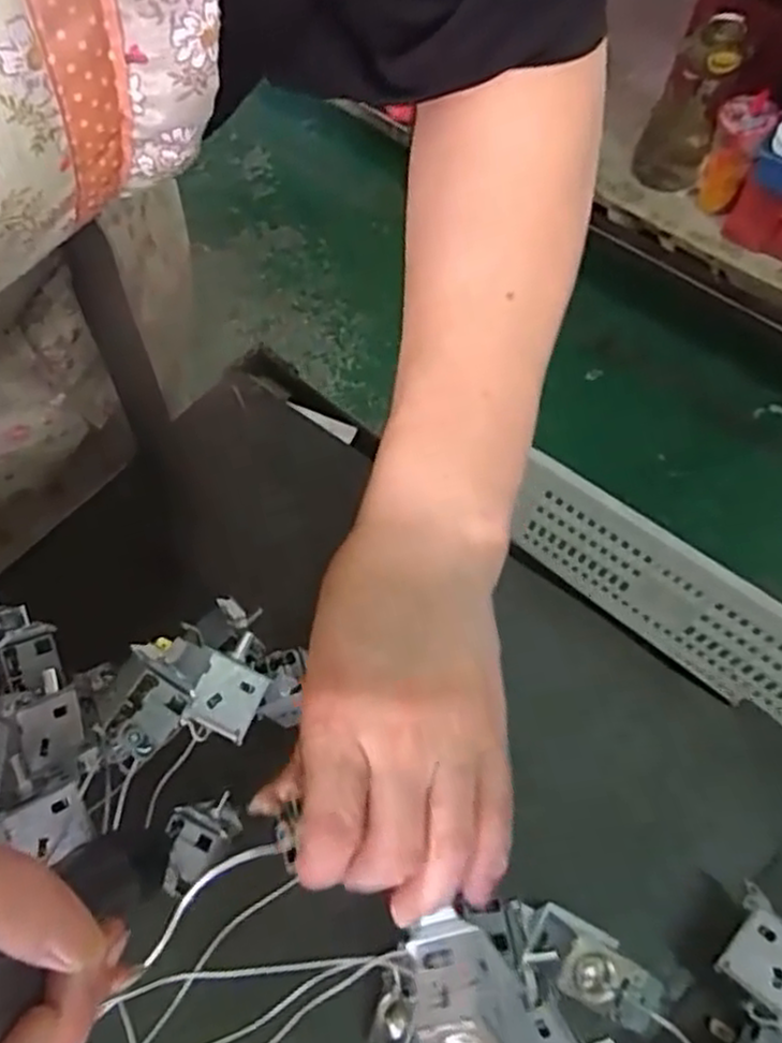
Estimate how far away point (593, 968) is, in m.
0.320
